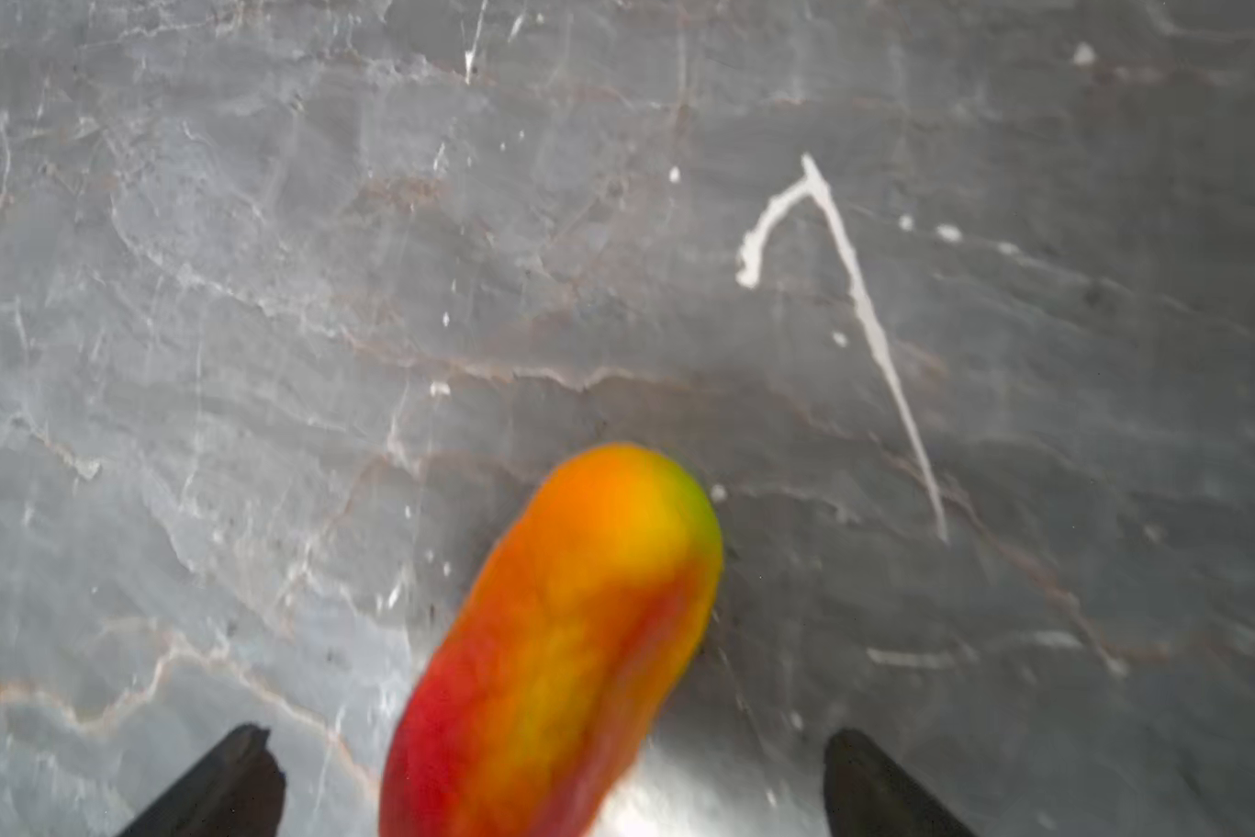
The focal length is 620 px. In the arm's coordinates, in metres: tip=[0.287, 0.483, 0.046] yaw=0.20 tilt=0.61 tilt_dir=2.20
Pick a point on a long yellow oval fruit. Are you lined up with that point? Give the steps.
Long yellow oval fruit: at (560, 661)
Going straight down, the gripper lands at: (553, 752)
Gap right in the image ≈ 0.003 m
Gap up in the image ≈ 0.014 m
Image right, in the arm's axes = (cos(yaw), sin(yaw)) = (cos(0.20), sin(0.20)) = (0.980, 0.199)
Image up, in the arm's axes = (-sin(yaw), cos(yaw)) = (-0.199, 0.980)
Move = gap right × image right + gap up × image up = 0.003 × (0.980, 0.199) + 0.014 × (-0.199, 0.980) = (0.000, 0.014) m
Goal = tip + move = (0.287, 0.483) + (0.000, 0.014) = (0.287, 0.497) m
Distance to move = √(0.000² + 0.014²) = 0.014 m
Lined up (within 0.02 m)? 0.014 < 0.02, so yes
